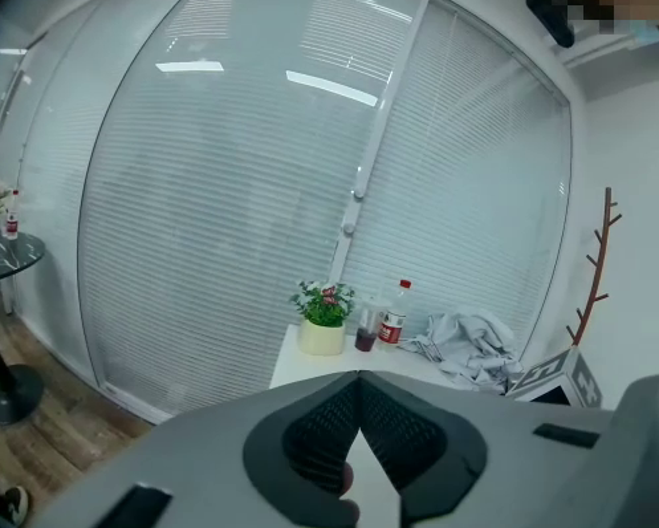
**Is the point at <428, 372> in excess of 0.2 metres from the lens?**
yes

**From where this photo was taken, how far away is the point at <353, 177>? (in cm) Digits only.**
57.5

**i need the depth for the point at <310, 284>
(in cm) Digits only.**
49.4

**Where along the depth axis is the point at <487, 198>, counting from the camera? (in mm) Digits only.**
599

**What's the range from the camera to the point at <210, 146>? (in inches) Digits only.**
21.5

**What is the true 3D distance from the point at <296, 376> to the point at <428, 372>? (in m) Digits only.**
0.371

